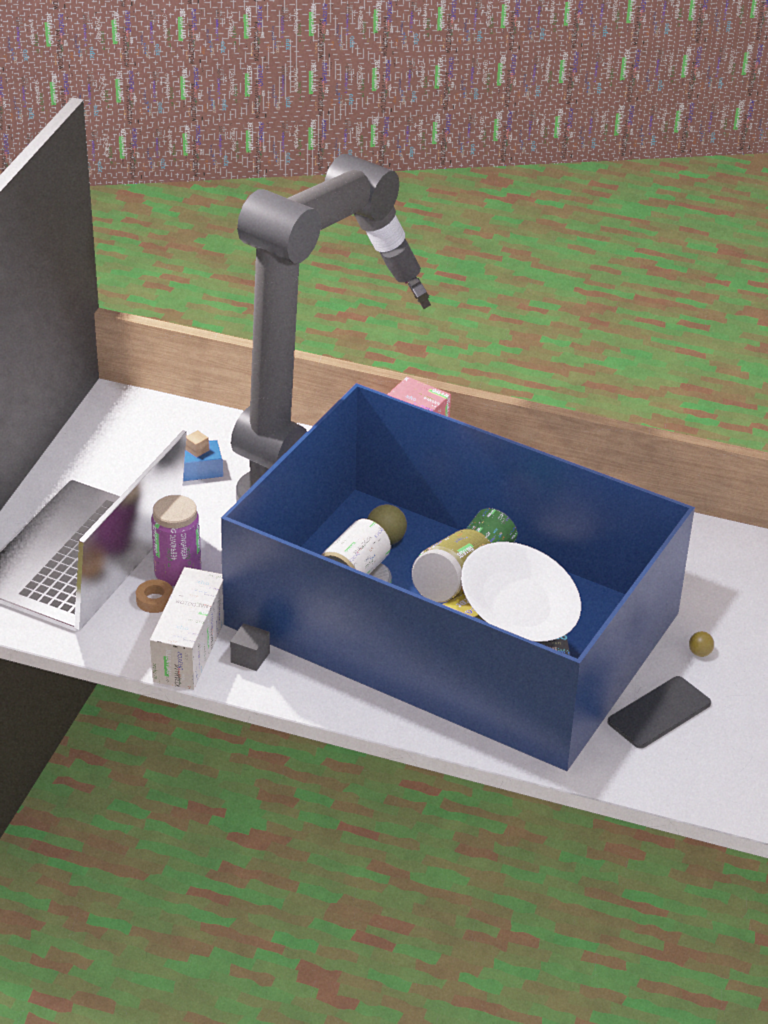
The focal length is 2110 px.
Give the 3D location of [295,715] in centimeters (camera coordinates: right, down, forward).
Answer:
(-13.3, 30.5, 316.6)

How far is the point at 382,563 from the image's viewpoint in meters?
3.430

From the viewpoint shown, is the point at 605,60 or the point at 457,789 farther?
the point at 605,60

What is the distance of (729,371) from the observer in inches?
197.10

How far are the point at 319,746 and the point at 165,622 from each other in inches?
36.25

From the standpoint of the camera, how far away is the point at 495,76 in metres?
5.528

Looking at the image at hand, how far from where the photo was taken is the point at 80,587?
3222mm

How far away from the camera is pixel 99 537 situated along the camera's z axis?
3208 millimetres

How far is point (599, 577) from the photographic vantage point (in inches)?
133.69

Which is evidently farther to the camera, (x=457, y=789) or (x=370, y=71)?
(x=370, y=71)

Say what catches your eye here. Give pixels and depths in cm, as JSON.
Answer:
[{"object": "phone", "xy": [659, 712], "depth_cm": 317.8}, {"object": "block", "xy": [250, 647], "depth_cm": 321.1}]

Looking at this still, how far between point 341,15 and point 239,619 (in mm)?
2517

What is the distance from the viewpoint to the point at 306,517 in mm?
3436

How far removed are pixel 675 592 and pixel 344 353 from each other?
1.882 metres

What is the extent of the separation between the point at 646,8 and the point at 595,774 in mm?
2932

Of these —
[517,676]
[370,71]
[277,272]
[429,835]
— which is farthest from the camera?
[370,71]

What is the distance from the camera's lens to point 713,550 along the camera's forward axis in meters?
3.480

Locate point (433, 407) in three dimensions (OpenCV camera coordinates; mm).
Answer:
(82, -173, 3490)
